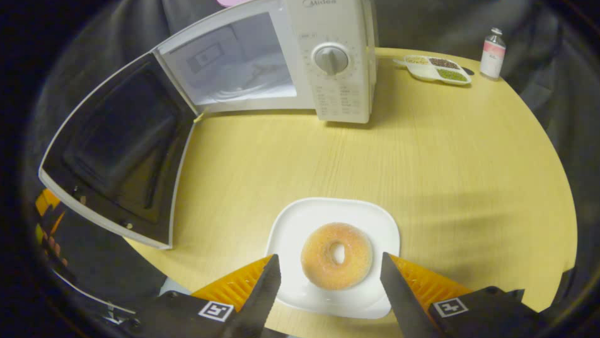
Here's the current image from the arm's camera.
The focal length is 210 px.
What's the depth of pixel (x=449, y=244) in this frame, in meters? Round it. 0.16 meters, roughly.
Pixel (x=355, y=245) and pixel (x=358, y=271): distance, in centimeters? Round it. Estimated: 3 centimeters.
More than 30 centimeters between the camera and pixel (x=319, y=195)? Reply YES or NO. NO
